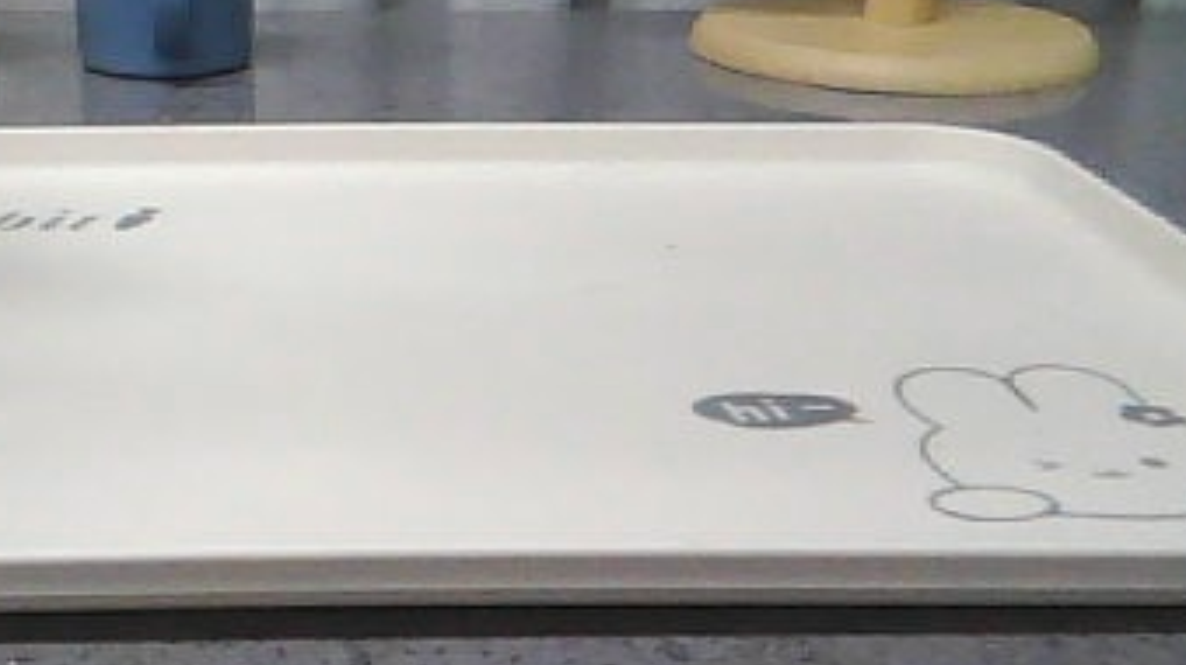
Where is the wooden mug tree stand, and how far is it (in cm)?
(897, 36), 66.2 cm
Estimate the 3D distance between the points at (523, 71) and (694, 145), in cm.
29.4
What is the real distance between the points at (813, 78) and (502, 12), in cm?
18.8
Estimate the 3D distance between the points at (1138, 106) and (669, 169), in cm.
39.9
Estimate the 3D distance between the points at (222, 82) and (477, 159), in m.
0.17
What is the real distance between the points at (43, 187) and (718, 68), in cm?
28.7
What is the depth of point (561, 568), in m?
0.26
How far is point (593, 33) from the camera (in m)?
0.83
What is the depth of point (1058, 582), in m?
0.26
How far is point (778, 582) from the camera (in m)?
0.26
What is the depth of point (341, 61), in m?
0.78
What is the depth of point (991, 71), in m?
0.61
